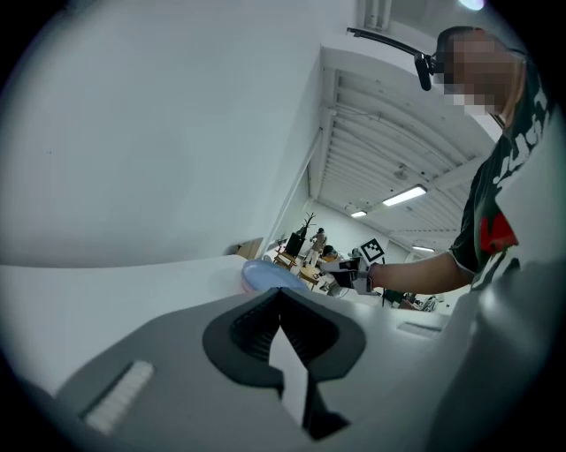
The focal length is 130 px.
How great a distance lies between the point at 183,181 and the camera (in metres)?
0.359

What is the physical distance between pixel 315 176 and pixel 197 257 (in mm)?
3164

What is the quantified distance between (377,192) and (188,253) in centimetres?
353.1

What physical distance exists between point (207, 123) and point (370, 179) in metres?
3.027

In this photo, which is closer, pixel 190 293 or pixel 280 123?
pixel 190 293

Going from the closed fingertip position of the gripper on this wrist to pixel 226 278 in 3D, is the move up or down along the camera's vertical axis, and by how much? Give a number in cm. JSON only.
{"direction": "down", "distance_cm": 12.4}

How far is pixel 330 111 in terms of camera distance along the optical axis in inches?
47.06

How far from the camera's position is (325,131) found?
161.1cm

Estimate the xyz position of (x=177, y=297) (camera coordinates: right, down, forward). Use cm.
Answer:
(-23.7, 16.6, 23.4)

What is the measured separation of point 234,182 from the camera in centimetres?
60.8

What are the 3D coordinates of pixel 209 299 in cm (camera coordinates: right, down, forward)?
(-18.2, 18.7, 28.2)

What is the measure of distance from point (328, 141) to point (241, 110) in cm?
190.8

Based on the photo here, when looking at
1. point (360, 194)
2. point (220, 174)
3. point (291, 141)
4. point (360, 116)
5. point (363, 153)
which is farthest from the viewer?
point (360, 194)

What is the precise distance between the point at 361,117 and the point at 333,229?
3.776 meters

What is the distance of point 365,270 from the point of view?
1.051 ft

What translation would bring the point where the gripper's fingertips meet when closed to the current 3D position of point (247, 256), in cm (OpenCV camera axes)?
(-32.0, 22.9, 104.0)

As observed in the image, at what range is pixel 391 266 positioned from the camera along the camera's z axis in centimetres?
31.6

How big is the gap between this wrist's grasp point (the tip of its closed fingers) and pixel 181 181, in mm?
449

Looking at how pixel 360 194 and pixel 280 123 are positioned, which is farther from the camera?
pixel 360 194

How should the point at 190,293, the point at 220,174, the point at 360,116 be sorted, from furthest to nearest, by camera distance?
the point at 360,116 > the point at 220,174 > the point at 190,293

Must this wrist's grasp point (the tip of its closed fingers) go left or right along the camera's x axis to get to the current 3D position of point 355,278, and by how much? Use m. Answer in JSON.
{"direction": "right", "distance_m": 0.208}

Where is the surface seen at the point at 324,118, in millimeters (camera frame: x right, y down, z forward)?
(532, -1351, 1384)

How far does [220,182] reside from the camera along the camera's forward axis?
20.51 inches

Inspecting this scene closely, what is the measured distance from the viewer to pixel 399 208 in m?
2.717

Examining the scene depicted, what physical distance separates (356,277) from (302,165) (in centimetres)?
154.9

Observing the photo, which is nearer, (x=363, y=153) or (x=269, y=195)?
(x=269, y=195)

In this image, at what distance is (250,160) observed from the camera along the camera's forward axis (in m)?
0.640
